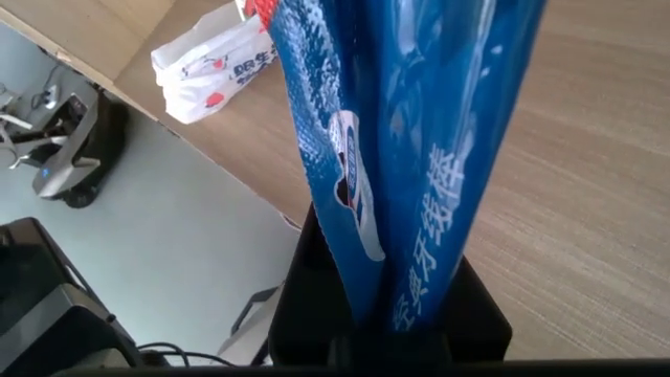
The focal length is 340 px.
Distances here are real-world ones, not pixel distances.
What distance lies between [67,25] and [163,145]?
1.130 metres

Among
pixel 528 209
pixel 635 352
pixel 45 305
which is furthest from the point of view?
pixel 45 305

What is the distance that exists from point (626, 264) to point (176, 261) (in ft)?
4.820

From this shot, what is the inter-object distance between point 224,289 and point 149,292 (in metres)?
0.383

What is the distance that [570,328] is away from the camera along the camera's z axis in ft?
0.962

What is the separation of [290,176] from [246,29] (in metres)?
0.208

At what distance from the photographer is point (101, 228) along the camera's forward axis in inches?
65.78

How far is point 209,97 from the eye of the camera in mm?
509

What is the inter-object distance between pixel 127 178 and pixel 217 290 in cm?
88.5

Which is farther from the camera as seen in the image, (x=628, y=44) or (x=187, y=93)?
(x=187, y=93)

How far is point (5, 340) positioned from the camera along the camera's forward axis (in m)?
0.426

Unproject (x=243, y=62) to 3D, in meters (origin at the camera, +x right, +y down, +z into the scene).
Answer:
(-0.133, -0.179, 0.493)

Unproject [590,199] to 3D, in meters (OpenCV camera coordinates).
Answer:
(0.245, 0.013, 0.325)

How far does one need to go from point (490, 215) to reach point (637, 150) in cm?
14.8

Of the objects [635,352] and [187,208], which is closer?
[635,352]

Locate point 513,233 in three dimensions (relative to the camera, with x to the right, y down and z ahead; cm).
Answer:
(17.7, 4.7, 33.9)

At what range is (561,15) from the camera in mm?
413

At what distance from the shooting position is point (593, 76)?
1.215 ft

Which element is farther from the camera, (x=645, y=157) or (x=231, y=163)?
(x=231, y=163)

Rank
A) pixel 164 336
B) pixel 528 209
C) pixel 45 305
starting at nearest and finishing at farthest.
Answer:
pixel 528 209
pixel 45 305
pixel 164 336

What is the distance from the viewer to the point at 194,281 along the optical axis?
1.343m

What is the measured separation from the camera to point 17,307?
18.18 inches

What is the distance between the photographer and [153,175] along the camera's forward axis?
5.507ft
